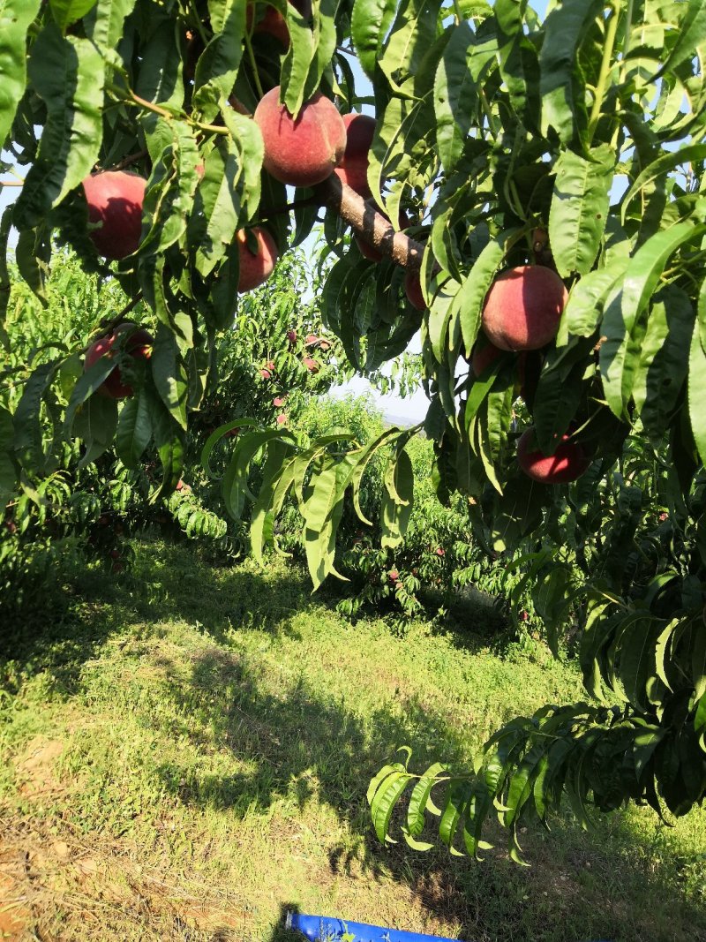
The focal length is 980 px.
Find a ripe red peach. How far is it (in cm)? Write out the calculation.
Position in the image: (300, 139)
Endpoints: (265, 95), (329, 175)
Span in pixels = sqrt((329 - 265)^2 + (175 - 95)^2) = 102 px
Real span ≈ 8.0 cm
Distance = focal length * real span / span in pixels = 980 * 8.0 / 102 = 76.9 cm
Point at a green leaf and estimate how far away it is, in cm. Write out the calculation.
Position in the image: (64, 124)
Endpoints: (33, 227), (75, 37)
Span in pixels = sqrt((75 - 33)^2 + (227 - 37)^2) = 195 px
Real span ≈ 12.3 cm
Distance = focal length * real span / span in pixels = 980 * 12.3 / 195 = 61.8 cm
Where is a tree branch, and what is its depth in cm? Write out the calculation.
Position in the image: (370, 223)
Endpoints: (320, 183), (421, 266)
Span in pixels = sqrt((421 - 320)^2 + (266 - 183)^2) = 131 px
Real span ≈ 11.5 cm
Distance = focal length * real span / span in pixels = 980 * 11.5 / 131 = 86.0 cm
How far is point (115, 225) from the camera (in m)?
0.75
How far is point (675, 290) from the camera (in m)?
0.72
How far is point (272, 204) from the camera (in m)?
0.86
